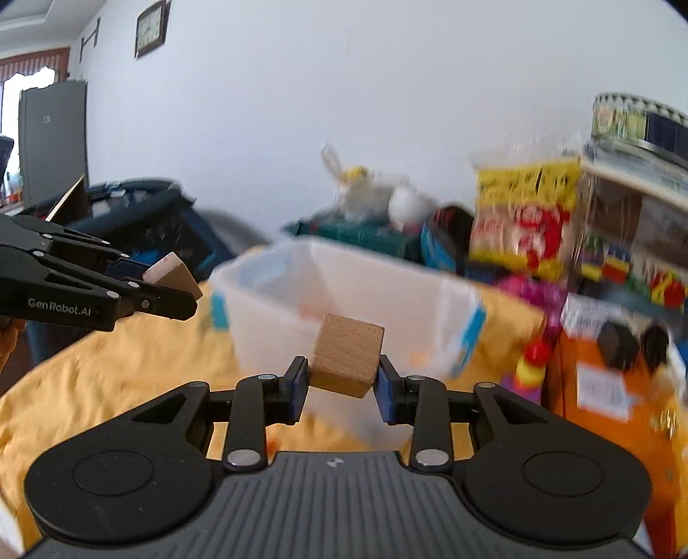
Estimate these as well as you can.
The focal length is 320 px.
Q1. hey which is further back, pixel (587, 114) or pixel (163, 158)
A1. Pixel (163, 158).

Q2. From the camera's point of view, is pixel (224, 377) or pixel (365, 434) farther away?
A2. Pixel (224, 377).

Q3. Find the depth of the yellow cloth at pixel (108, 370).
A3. 350 mm.

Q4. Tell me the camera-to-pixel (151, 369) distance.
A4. 372 mm.

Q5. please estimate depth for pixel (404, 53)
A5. 610 mm.

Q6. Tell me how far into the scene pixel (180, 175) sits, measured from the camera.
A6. 1165 mm.

